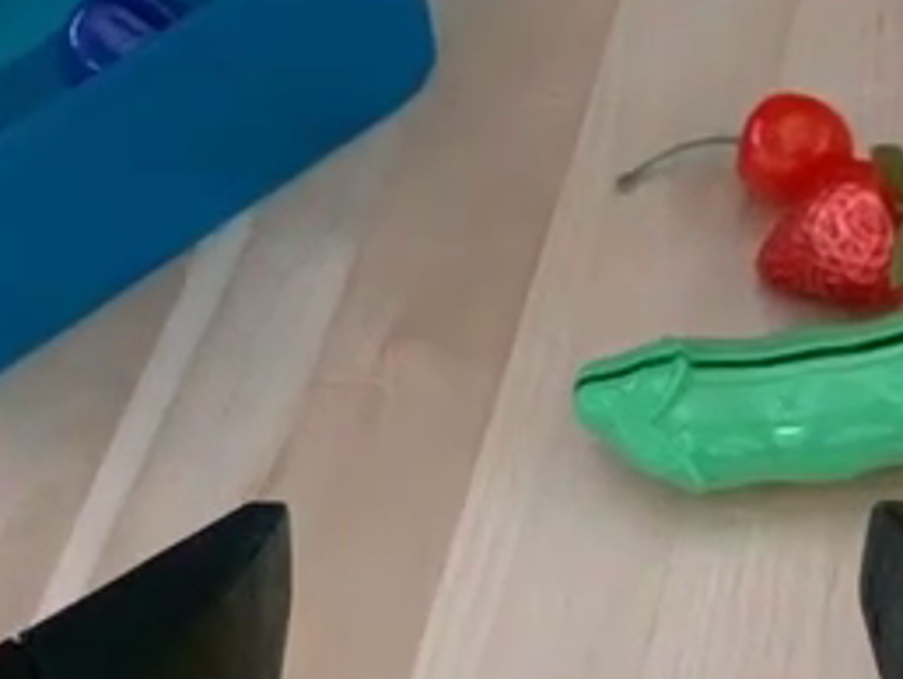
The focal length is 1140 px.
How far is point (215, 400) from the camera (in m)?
0.269
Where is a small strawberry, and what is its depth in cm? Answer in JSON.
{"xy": [852, 253], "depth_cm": 22.8}
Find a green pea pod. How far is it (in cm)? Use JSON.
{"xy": [820, 404], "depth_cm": 21.1}
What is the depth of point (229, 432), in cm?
26.3
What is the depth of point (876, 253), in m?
0.226
